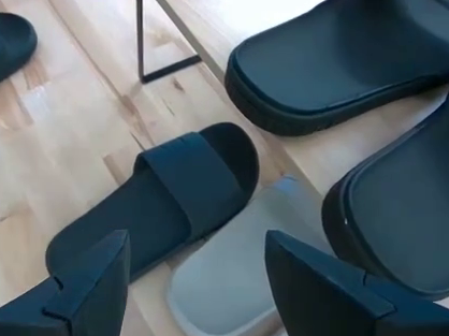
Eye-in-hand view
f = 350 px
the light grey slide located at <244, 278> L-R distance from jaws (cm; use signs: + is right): 5
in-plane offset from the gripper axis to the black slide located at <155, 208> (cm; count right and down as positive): -3, 8
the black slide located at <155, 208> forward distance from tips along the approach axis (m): 0.20
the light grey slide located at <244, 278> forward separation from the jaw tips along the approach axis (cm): 18
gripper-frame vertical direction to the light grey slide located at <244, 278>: down
